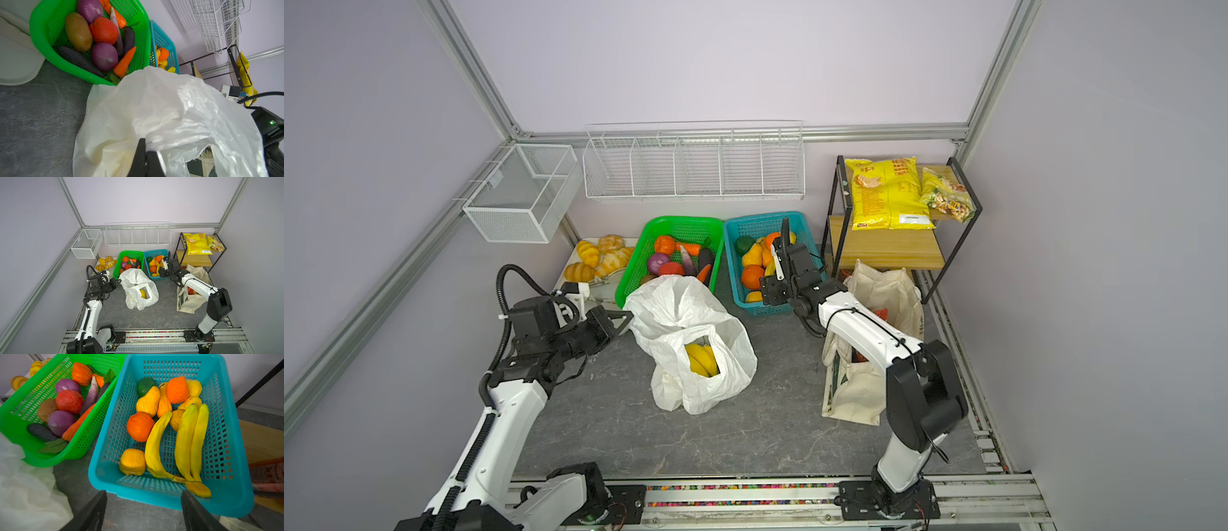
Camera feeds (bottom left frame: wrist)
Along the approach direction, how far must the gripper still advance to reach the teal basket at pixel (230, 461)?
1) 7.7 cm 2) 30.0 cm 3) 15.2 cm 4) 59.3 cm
1
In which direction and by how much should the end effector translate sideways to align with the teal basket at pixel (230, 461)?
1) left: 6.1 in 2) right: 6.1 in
2
